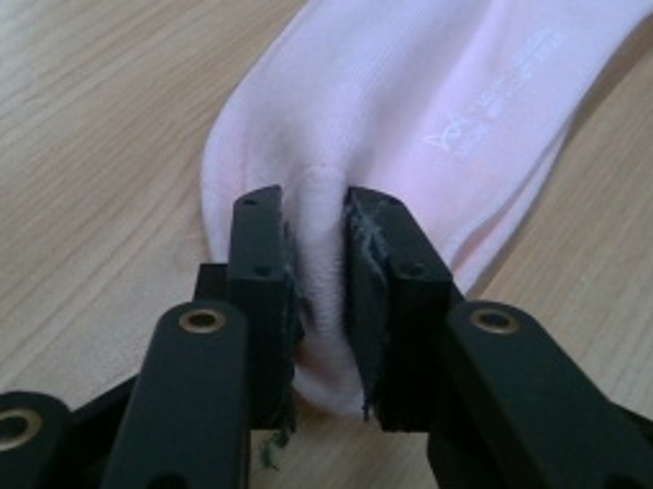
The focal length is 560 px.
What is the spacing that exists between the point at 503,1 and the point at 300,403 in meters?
0.12

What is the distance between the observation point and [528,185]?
12.3 cm

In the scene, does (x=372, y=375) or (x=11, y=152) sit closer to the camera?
(x=372, y=375)

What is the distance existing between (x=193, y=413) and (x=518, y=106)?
105 mm

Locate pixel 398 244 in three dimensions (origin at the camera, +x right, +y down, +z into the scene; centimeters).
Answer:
(1.0, 0.0, 8.2)

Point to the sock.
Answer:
(431,85)

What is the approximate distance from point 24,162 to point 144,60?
41 mm

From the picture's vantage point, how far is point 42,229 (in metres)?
0.11

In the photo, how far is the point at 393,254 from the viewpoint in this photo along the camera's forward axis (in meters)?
0.08

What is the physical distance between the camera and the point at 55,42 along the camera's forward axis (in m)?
0.14

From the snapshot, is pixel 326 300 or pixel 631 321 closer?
pixel 326 300

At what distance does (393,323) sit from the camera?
78mm

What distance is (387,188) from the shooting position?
0.11m

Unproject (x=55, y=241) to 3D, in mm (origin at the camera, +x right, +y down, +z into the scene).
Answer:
(-57, 0, 111)

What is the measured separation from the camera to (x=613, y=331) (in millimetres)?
123

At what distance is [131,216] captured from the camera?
0.384 feet

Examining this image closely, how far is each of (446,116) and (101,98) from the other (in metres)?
0.08

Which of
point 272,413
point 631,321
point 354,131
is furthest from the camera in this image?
point 631,321
